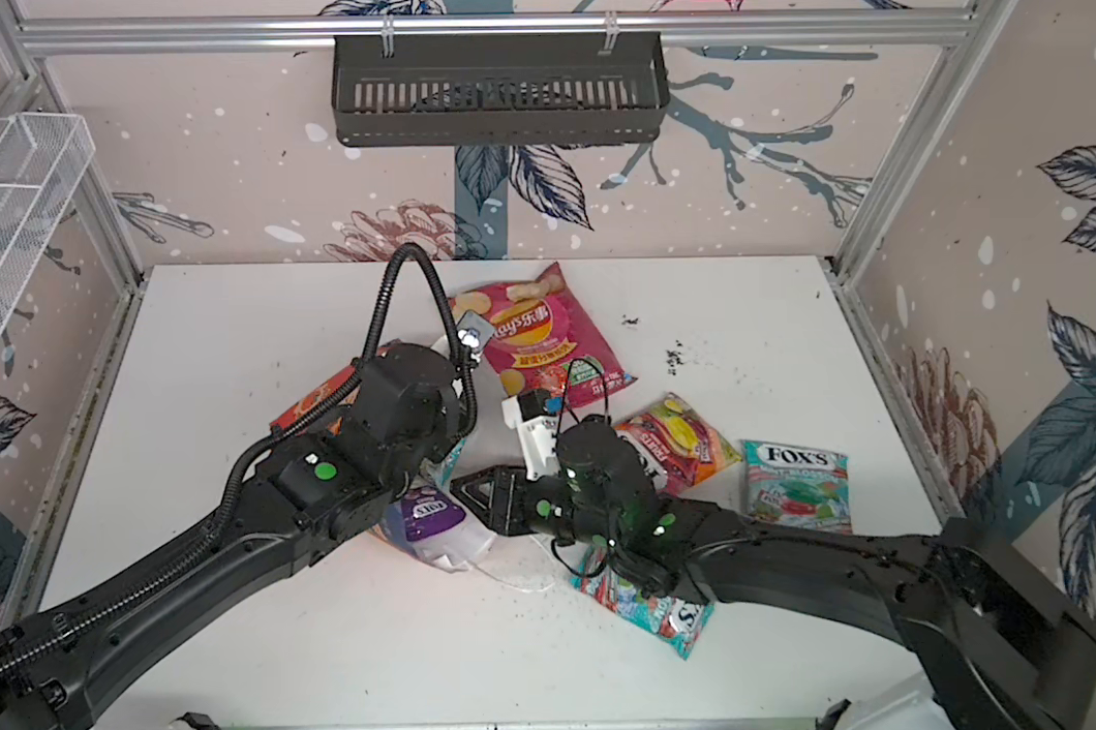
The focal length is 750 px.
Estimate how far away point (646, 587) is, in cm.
64.6
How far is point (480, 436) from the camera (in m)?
0.928
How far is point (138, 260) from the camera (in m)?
1.263
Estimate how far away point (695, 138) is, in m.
1.091
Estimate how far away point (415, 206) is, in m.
1.196
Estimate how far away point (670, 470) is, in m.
0.958
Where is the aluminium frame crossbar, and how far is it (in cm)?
(31, 37), 94.2 cm
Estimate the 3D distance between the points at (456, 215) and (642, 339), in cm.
35.3
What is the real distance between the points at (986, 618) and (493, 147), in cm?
82.5
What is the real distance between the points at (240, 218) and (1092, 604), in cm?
118.9
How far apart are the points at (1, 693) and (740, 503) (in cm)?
81.7
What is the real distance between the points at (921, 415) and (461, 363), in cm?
81.1
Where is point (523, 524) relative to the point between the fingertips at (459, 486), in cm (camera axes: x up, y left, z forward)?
-2.2, -6.3, -7.9
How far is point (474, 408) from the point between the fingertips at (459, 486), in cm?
16.8
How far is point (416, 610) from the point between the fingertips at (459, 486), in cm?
17.5
